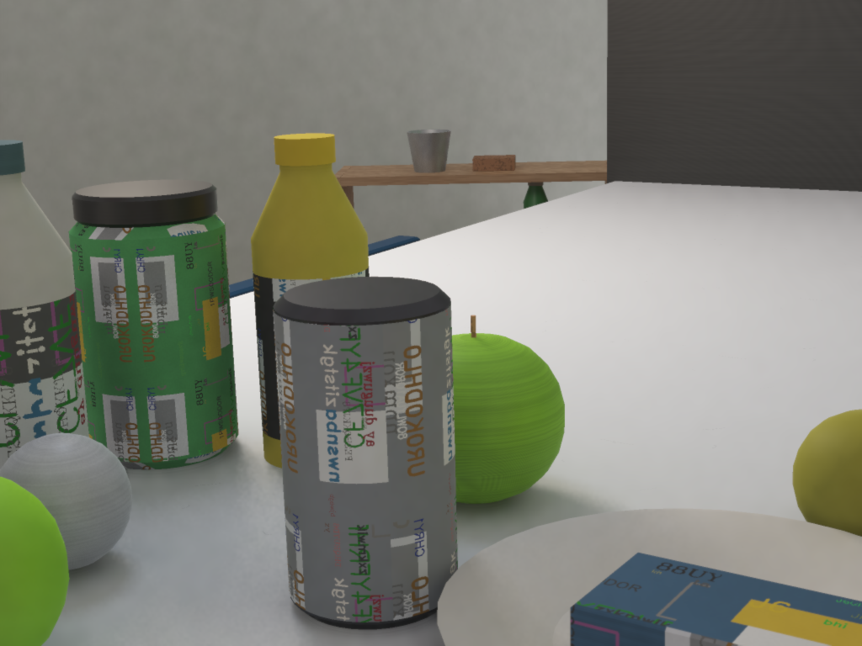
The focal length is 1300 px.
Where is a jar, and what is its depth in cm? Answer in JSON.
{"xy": [155, 321], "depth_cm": 64.0}
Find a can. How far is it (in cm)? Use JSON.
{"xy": [367, 448], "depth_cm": 46.3}
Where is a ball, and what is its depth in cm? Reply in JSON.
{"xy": [76, 491], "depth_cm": 51.8}
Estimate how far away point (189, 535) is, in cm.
57.7
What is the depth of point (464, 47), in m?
5.047
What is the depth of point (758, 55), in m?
1.594
